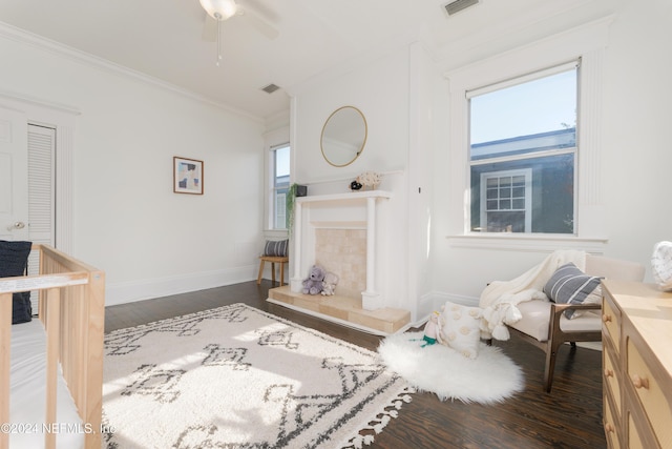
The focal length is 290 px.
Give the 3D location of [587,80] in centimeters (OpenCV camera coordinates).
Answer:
(215, -123, 247)

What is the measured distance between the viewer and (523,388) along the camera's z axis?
1.77 m

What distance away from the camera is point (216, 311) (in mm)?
3258

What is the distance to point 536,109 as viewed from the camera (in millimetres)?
2805

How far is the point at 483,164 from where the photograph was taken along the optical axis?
309 cm

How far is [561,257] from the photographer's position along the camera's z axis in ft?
7.52

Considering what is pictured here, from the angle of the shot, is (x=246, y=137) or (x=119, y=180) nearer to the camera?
(x=119, y=180)

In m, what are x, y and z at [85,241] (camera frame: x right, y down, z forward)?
(-2.88, 0.19, 3.34)

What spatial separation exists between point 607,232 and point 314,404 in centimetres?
267

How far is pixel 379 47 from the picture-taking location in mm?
3131

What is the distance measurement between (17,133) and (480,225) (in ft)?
15.9

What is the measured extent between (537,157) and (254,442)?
3.18m

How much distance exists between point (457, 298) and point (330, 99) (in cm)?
281

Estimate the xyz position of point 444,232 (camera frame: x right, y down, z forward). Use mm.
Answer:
(1220, 94, 3252)

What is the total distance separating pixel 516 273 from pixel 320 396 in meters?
2.23

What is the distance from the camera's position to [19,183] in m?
2.91

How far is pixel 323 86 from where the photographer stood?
3732 millimetres

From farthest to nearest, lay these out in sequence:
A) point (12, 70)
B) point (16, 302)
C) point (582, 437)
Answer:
point (12, 70) → point (16, 302) → point (582, 437)

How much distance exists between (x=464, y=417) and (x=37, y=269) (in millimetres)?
4239

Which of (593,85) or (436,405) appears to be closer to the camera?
(436,405)

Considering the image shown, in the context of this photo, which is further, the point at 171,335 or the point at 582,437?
the point at 171,335

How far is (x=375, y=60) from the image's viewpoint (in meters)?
3.22

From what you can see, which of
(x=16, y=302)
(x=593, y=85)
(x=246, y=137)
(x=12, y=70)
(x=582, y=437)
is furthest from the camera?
(x=246, y=137)
